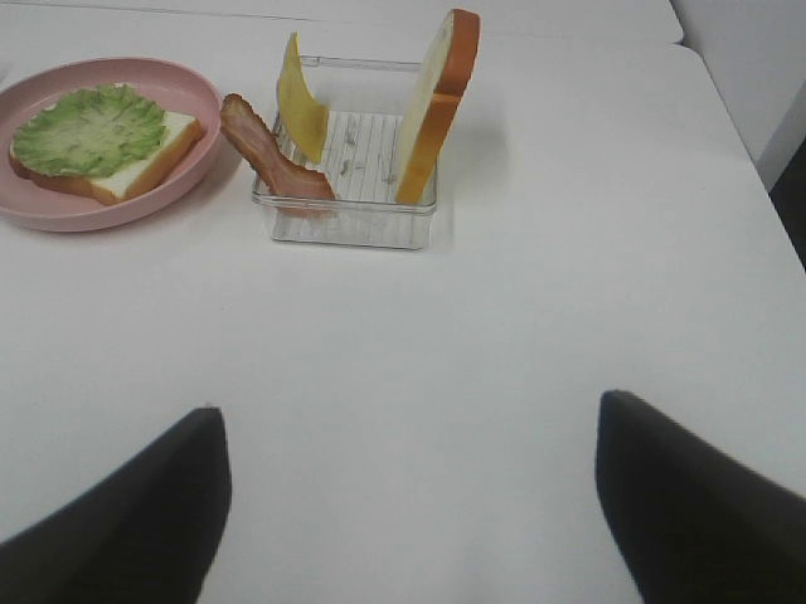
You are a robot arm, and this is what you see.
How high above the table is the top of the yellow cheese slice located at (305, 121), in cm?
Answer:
Roughly 6.0 cm
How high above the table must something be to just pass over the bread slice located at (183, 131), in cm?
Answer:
Roughly 2.4 cm
